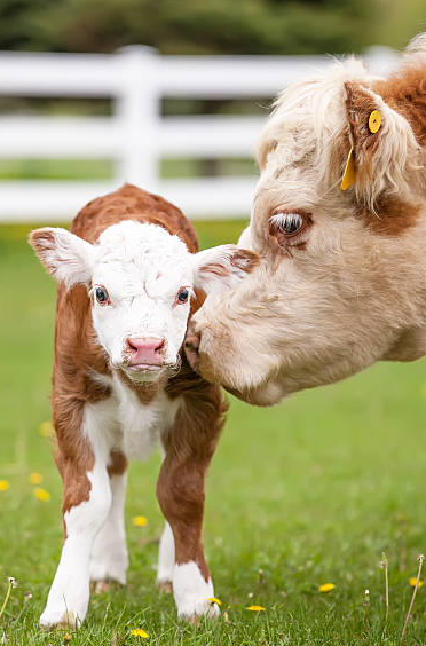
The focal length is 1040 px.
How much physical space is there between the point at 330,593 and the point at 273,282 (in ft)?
4.57

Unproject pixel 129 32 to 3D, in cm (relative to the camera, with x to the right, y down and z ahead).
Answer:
(-166, -580, 2081)

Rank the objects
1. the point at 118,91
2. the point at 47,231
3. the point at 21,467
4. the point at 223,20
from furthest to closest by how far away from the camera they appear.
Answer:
the point at 223,20, the point at 118,91, the point at 21,467, the point at 47,231

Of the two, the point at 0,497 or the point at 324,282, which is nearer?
the point at 324,282

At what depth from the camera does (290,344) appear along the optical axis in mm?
3765

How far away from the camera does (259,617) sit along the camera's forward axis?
3.78 m

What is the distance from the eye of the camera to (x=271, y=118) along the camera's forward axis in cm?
396

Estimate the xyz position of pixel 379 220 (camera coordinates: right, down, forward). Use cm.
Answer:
(59, -36, 369)

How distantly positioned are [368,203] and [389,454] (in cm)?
361

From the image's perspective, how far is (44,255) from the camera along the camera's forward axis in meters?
3.61

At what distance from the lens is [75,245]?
3583mm

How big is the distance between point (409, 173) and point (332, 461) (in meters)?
3.44

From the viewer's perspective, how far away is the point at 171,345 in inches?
132

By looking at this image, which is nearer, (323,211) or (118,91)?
(323,211)

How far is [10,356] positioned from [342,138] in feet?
22.0

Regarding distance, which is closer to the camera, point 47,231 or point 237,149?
point 47,231

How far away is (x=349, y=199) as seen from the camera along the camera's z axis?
370 centimetres

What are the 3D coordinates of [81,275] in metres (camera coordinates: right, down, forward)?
(-0.46, -0.17, 3.65)

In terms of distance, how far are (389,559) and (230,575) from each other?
83cm

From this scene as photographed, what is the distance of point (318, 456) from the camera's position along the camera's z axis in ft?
22.7

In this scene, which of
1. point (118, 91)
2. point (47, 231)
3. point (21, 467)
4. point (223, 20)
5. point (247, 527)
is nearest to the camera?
point (47, 231)

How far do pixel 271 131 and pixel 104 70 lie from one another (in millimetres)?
9315

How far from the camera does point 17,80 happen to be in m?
12.7
